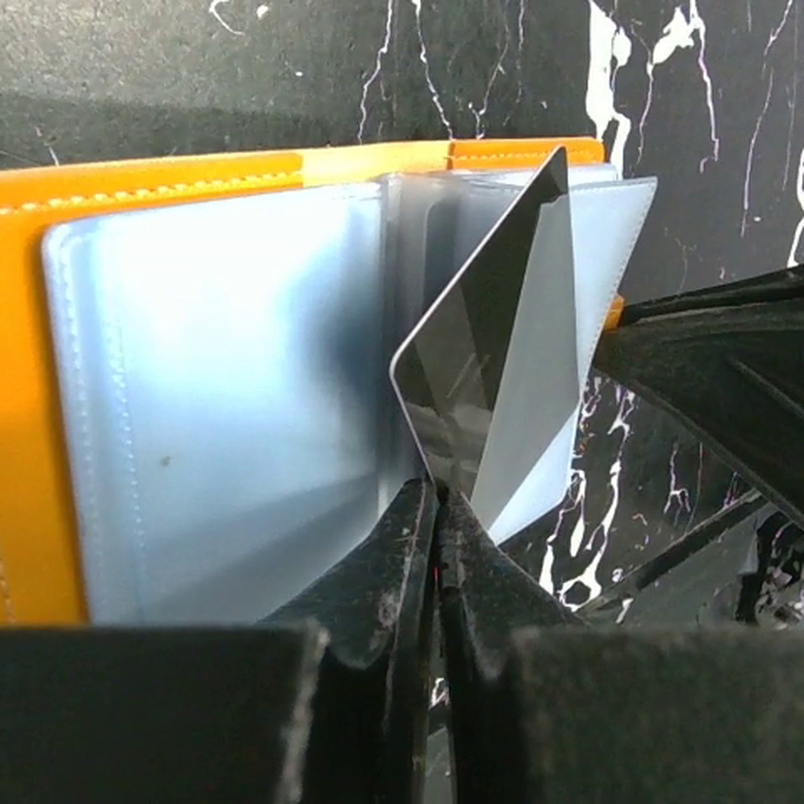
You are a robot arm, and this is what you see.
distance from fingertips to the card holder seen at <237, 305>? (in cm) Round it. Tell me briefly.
From the fingertips, the distance to the card holder seen at <237, 305> comes to 6cm.
